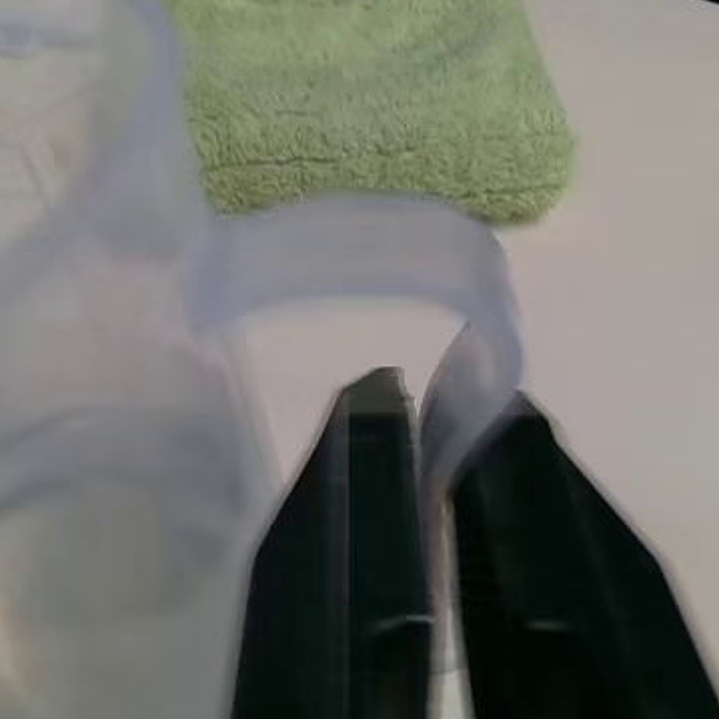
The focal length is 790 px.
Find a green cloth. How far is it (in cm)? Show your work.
Location: (415, 87)
Endpoints: (189, 113), (551, 82)
Size in the image = √((551 - 189)² + (113 - 82)²) = 363 px
Physical size ≈ 10.8 cm
Distance = focal length · physical size / size in the image = 790 · 10.8 / 363 = 23.5 cm
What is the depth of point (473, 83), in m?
0.229
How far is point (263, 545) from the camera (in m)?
0.067
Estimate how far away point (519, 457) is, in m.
0.072
